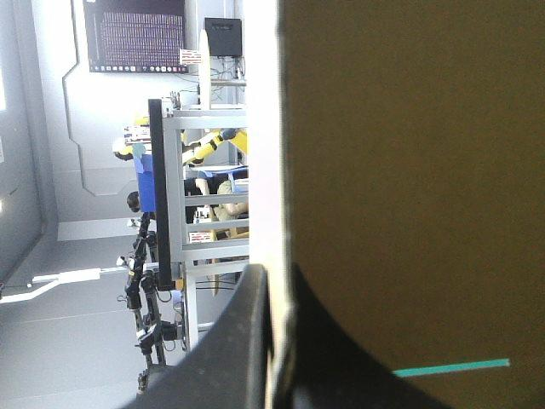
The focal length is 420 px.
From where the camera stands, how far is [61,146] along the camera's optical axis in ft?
16.843

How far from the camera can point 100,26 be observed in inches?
195.54

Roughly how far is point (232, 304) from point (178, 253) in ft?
6.437

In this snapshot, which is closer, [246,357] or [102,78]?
[246,357]

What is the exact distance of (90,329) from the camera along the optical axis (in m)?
3.969

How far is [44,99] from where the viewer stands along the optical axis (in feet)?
16.337

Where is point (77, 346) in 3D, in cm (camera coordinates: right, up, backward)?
(-169.7, -144.8, -378.0)

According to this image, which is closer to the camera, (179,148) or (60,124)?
(179,148)

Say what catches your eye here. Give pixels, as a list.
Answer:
- box (409, 170)

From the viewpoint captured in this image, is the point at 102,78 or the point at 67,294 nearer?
the point at 67,294

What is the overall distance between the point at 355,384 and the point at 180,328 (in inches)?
95.95

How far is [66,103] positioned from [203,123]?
3.767 meters

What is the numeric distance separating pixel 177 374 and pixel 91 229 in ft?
18.934

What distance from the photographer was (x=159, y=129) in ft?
6.090

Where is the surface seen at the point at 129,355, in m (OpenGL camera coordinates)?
(-1.218, -1.500, -3.698)

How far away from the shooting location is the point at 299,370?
69mm

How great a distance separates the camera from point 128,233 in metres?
5.490

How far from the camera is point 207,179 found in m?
4.614
